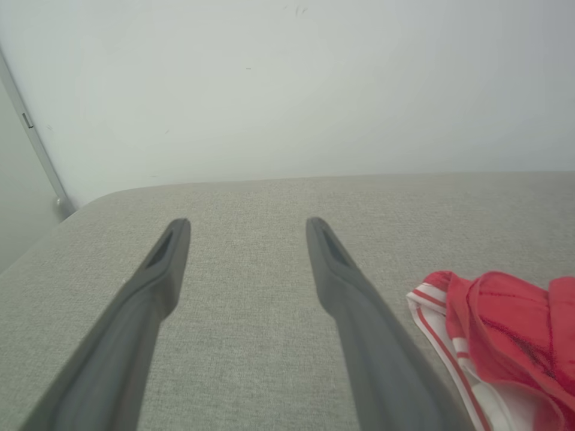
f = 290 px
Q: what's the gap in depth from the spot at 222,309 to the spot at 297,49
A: roughly 313 millimeters
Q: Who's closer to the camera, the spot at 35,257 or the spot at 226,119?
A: the spot at 35,257
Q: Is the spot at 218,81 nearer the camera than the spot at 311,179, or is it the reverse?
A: the spot at 311,179
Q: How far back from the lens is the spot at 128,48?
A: roughly 572 millimeters
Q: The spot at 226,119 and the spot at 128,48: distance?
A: roughly 249 millimeters
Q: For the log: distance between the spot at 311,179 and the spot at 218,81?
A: roughly 318 millimeters
